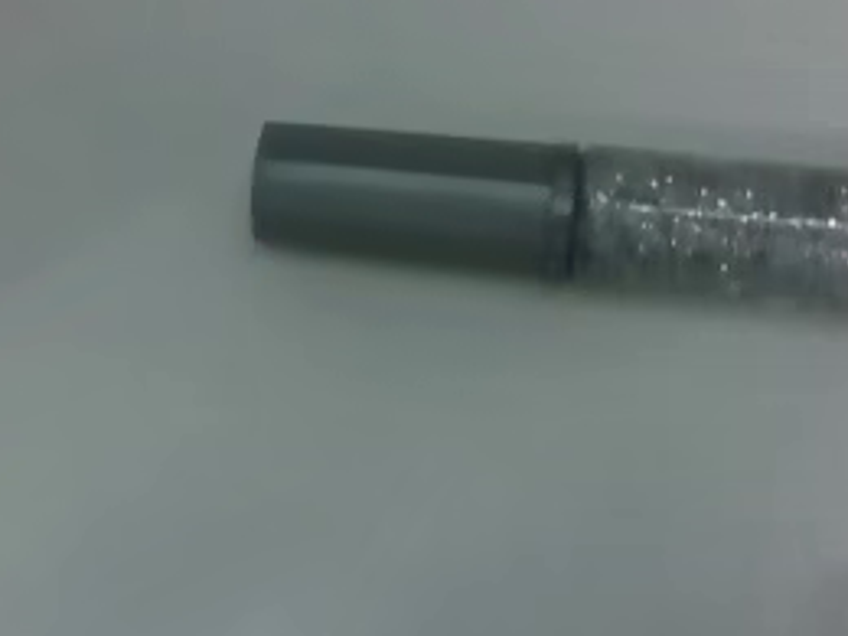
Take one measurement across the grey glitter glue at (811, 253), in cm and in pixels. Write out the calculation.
Real size ≈ 1.4 cm
Edge pixels: (806, 310), (819, 167)
Size in the image = √((819 − 806)² + (310 − 167)²) = 144 px
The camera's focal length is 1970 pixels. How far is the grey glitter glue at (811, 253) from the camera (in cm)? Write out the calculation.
Distance = focal length × real size / size in the image = 1970 × 1.4 / 144 = 19.2 cm
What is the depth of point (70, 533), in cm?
20.1
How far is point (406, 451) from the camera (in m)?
0.201
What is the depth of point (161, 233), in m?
0.207
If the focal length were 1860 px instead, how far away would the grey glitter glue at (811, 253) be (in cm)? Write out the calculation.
Distance = focal length × real size / size in the image = 1860 × 1.4 / 144 = 18.1 cm
